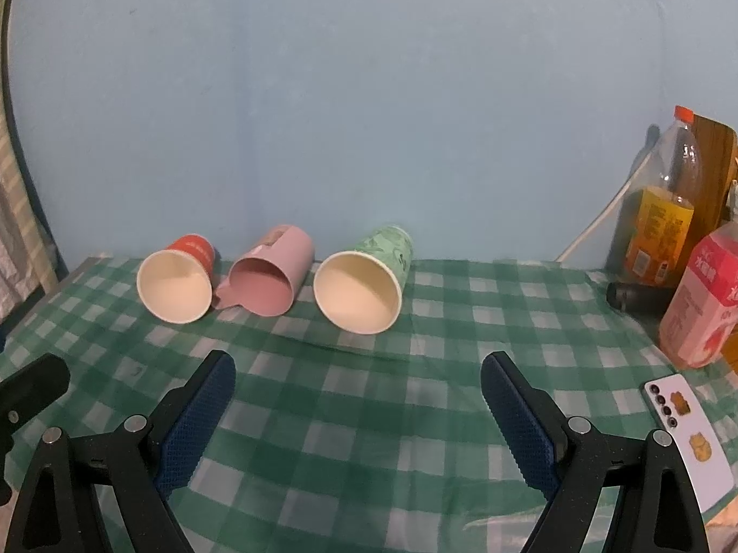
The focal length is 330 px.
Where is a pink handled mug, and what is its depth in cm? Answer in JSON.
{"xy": [263, 282], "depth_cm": 36.5}
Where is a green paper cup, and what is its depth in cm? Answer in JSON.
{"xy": [359, 285], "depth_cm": 36.9}
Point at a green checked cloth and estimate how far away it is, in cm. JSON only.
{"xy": [356, 479], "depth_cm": 19.6}
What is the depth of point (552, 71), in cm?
29.1
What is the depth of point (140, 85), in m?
0.33
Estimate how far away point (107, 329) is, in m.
0.31
